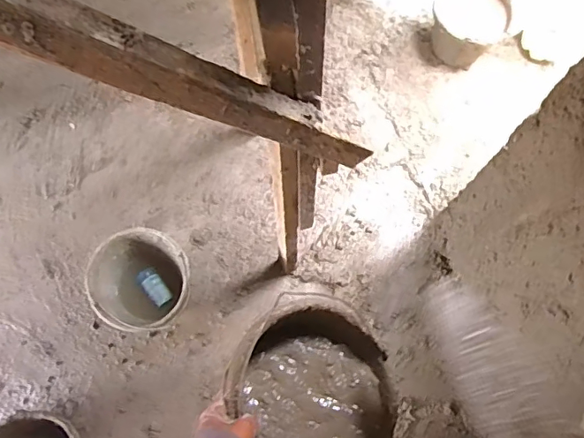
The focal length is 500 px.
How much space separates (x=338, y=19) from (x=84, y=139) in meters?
0.86

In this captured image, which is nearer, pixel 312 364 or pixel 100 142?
pixel 312 364

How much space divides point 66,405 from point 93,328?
210mm

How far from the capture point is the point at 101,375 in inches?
50.33

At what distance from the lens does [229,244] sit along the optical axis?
142.5 cm

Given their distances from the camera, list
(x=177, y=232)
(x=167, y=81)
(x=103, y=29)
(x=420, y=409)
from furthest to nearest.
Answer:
(x=177, y=232)
(x=420, y=409)
(x=167, y=81)
(x=103, y=29)

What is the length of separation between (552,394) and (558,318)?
20.7cm

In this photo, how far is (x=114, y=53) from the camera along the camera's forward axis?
505 millimetres

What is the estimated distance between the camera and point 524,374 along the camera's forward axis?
1164 mm

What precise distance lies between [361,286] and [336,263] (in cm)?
10.2

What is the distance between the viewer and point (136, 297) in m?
1.34

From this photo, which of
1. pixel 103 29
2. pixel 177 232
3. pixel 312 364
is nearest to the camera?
pixel 103 29

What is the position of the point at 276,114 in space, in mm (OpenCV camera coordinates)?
(-21, -131, 662)

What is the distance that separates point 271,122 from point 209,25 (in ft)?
3.16

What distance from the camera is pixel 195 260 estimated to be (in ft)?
4.63

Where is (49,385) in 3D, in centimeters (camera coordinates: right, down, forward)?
(-63.9, 44.0, 126.0)

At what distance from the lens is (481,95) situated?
1562 millimetres

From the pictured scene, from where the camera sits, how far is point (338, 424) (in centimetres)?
63.8

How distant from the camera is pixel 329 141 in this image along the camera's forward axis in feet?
2.45

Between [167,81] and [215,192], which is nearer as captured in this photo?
[167,81]

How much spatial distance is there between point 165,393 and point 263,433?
749 mm

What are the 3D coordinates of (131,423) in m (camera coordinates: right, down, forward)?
(-0.415, 0.526, 1.218)

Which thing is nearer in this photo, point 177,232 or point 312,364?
point 312,364
